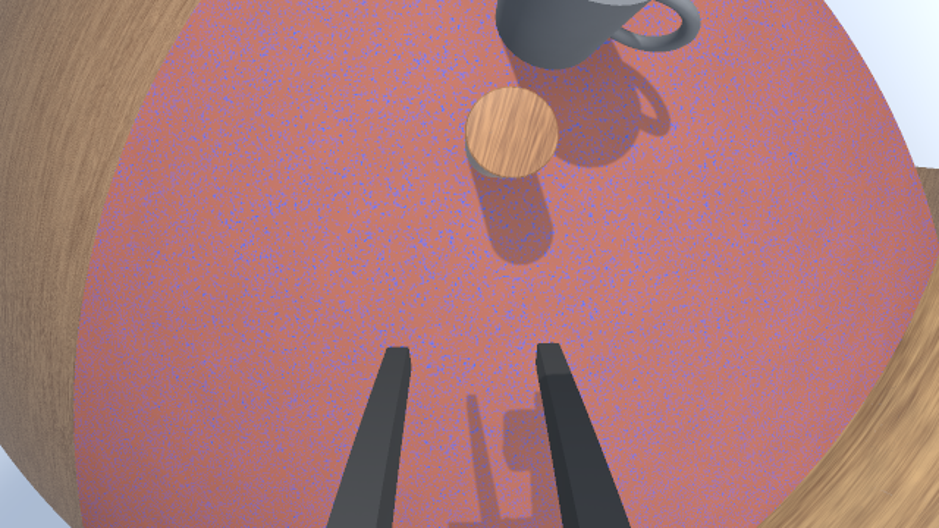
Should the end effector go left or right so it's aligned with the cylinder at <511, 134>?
right

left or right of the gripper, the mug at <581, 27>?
right

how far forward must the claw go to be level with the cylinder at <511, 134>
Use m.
0.072 m

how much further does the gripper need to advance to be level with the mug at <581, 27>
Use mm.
95 mm

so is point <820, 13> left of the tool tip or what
nope

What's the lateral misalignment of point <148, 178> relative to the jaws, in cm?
25.7 cm to the left

